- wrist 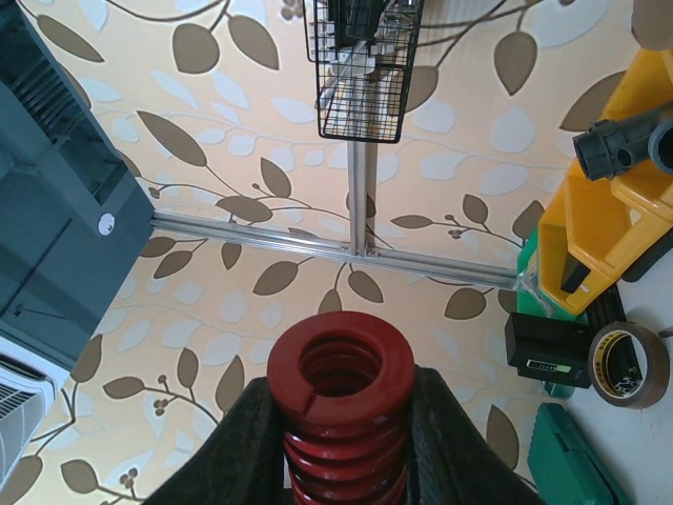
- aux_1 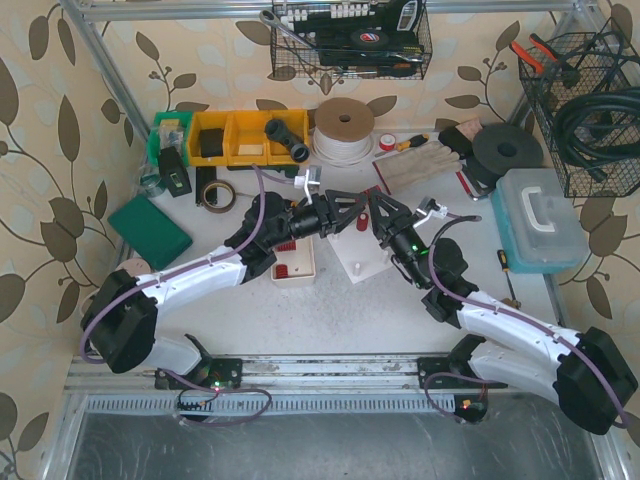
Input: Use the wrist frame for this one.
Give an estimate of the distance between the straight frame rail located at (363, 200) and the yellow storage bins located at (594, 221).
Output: 0.371 m
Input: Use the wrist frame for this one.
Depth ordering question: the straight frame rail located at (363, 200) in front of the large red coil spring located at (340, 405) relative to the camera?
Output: No
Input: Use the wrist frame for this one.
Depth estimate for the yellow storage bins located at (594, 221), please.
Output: 0.568 m
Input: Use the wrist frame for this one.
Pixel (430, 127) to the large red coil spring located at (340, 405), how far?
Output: 0.597 m
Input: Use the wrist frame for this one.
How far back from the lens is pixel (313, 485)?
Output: 0.088 m
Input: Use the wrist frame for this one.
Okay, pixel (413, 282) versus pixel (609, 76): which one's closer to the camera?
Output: Pixel (609, 76)
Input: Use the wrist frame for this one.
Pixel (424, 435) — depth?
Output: 0.071 m
